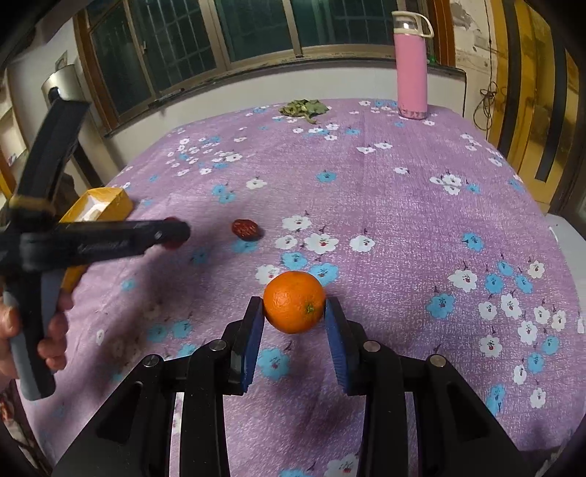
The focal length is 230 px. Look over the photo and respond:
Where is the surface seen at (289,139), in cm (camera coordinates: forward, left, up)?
(35.1, 0.2, 17.8)

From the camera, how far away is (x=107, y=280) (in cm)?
20.9

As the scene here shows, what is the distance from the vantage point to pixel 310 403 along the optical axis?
0.109m

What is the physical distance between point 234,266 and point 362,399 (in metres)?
0.144

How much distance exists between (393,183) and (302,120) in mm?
283

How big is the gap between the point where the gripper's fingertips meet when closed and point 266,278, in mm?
52

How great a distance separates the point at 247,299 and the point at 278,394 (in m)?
0.076

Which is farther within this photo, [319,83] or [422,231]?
[319,83]

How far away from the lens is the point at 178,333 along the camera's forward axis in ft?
0.505

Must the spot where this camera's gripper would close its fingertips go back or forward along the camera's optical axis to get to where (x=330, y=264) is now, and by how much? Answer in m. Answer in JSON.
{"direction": "forward", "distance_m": 0.044}

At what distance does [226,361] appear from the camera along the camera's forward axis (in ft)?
0.233

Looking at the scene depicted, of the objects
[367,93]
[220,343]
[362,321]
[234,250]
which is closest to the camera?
[220,343]

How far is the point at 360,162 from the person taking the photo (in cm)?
26.7

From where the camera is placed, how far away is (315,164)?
0.281m

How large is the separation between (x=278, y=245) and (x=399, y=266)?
0.102 meters

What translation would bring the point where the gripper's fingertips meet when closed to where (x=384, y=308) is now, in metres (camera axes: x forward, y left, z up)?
(0.011, -0.062, -0.007)

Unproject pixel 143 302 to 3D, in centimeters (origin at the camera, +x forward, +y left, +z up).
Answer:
(17.9, 14.2, -5.6)

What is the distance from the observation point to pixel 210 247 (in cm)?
21.1

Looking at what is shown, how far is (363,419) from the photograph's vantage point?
0.313 ft

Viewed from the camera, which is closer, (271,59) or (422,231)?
(422,231)

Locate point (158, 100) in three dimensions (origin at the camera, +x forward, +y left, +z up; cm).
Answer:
(111.3, 91.9, 99.2)

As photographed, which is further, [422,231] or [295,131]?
[295,131]

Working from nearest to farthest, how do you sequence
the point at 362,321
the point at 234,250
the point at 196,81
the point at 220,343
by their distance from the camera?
the point at 220,343, the point at 362,321, the point at 234,250, the point at 196,81

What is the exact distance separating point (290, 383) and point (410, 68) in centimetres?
50.8

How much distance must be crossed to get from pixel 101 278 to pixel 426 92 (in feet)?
2.086

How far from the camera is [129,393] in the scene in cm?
4.5

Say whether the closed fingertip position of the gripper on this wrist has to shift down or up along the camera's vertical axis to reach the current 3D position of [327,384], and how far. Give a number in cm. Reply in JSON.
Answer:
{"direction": "down", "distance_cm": 4.7}
